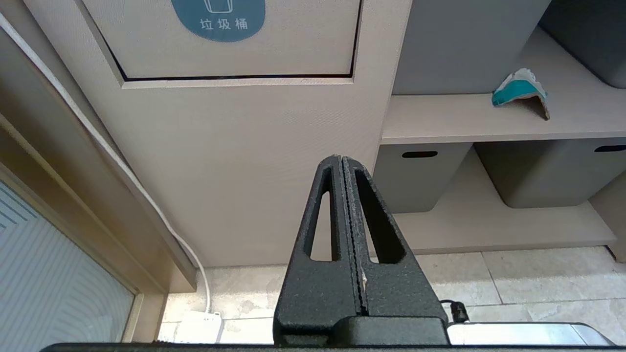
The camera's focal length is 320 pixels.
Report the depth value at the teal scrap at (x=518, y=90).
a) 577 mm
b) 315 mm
a) 577 mm
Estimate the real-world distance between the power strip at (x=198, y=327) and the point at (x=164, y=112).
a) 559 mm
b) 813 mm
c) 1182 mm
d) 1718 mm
a) 559 mm
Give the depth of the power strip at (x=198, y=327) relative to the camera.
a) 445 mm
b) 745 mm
b) 745 mm
